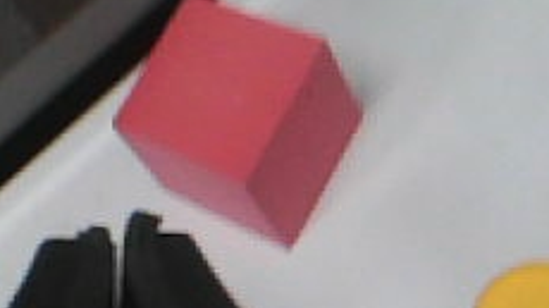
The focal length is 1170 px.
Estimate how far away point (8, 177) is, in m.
0.51
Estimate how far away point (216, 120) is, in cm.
41.0
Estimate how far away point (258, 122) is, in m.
0.40
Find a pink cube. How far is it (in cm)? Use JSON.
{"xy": [242, 113], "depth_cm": 40.7}
